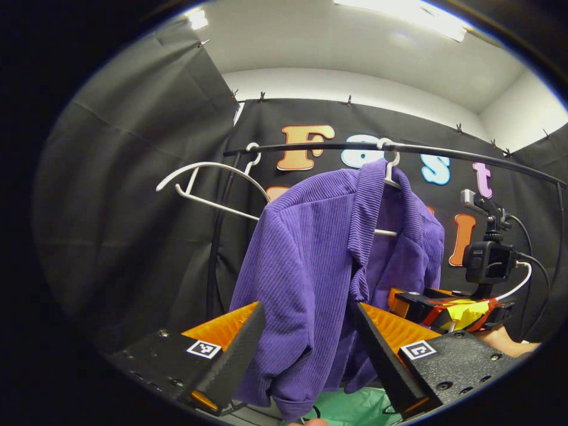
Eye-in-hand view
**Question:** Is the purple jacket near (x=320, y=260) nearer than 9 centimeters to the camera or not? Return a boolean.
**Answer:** False

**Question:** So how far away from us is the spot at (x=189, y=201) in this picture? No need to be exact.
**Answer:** About 76 centimeters.

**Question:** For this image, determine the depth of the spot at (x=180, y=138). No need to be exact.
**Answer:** About 64 centimeters.

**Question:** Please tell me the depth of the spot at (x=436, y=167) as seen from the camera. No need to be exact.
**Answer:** About 70 centimeters.

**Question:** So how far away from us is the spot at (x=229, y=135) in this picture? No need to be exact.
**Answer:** About 103 centimeters.

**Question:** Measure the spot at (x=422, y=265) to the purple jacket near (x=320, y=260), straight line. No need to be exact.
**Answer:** About 18 centimeters.

